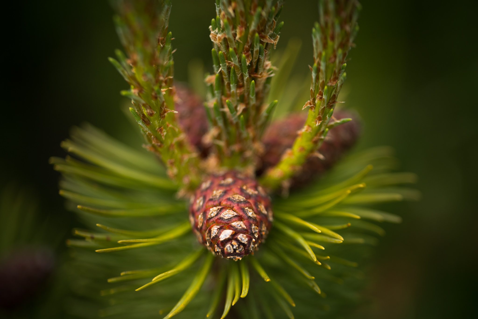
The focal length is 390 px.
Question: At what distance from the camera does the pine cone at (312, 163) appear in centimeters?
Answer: About 12.8 centimeters

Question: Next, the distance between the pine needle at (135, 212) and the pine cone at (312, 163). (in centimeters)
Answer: About 5.9 centimeters

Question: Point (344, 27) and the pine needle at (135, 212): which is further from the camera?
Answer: The pine needle at (135, 212)

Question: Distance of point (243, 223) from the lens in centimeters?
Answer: About 10.0 centimeters

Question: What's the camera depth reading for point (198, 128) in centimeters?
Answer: About 13.3 centimeters

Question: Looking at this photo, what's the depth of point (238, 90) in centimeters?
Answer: About 10.2 centimeters

